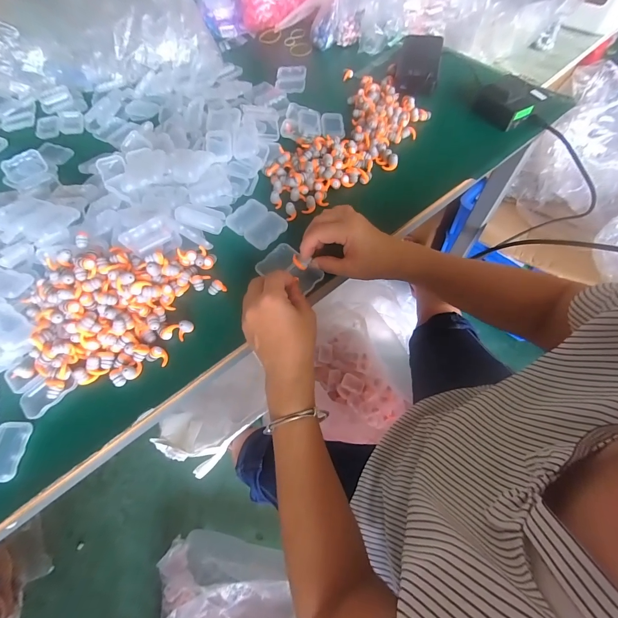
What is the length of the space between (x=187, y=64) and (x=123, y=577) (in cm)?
126.6

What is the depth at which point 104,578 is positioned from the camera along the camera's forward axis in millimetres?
858

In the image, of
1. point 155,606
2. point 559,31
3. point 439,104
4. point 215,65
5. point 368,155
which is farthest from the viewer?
point 155,606

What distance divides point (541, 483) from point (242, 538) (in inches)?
34.68

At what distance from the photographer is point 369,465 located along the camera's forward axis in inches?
15.49

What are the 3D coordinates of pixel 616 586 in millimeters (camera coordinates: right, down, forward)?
(132, 119, 135)

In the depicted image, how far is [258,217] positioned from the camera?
0.43 metres

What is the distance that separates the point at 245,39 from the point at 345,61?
0.25m

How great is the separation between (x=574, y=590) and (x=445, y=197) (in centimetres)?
42.5

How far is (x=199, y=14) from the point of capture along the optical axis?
68.1 cm

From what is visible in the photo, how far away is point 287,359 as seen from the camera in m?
0.29

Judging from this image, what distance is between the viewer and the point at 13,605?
31.36 inches

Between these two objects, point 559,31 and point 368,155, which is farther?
point 559,31

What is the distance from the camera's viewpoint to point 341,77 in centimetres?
59.6

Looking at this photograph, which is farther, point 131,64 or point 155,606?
point 155,606

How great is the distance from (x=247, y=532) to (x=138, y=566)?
0.33m

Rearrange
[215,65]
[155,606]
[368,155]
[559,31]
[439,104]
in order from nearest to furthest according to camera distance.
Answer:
[368,155]
[439,104]
[215,65]
[559,31]
[155,606]

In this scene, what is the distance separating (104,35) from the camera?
2.132 ft

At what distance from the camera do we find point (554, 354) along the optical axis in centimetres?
27.4

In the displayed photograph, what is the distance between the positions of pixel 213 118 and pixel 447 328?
0.56m

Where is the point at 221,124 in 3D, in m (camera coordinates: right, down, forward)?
(-0.136, -0.288, 0.491)

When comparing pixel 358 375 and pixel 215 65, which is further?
pixel 358 375

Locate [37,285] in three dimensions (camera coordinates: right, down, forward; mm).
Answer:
(-328, -28, 381)
